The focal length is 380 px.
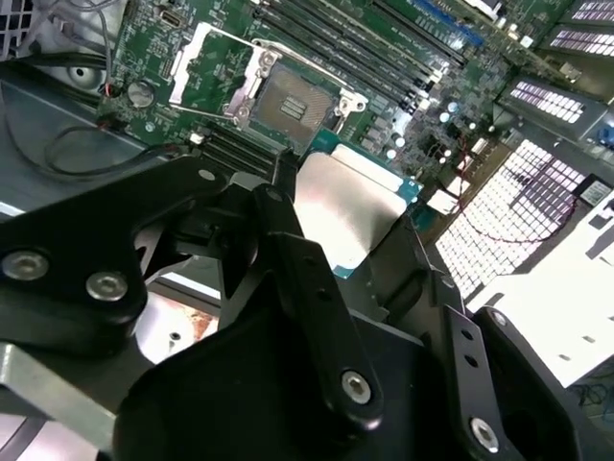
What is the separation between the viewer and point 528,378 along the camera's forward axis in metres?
0.095

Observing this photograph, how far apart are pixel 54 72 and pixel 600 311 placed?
2.081 ft

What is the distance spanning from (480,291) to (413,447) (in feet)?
0.662

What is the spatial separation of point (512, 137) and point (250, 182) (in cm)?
26.1

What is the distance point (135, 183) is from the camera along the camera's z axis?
0.092 meters

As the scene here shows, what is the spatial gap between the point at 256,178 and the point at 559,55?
257mm

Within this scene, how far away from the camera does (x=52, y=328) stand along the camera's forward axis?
6.0cm

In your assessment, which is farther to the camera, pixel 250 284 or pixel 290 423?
pixel 250 284

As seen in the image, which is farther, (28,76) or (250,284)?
(28,76)

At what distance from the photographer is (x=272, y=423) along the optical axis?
2.38 inches

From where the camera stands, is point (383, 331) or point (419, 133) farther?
point (419, 133)

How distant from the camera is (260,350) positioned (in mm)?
72

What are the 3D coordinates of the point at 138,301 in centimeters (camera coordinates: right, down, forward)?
(-2.9, 1.2, 6.5)

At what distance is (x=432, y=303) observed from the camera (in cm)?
10.8

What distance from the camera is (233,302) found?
3.94 inches

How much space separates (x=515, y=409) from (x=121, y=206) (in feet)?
0.348

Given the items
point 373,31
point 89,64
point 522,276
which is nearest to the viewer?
point 522,276

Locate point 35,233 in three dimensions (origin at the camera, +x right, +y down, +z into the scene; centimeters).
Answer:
(-4.9, 0.1, 6.8)

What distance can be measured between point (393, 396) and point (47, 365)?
61 millimetres

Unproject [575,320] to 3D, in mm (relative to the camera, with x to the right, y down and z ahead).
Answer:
(336, 114, 469)

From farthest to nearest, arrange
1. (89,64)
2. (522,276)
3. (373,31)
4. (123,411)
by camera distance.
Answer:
1. (89,64)
2. (373,31)
3. (522,276)
4. (123,411)

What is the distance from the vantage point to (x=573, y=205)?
0.709 ft

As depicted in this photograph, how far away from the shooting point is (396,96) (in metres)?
0.305
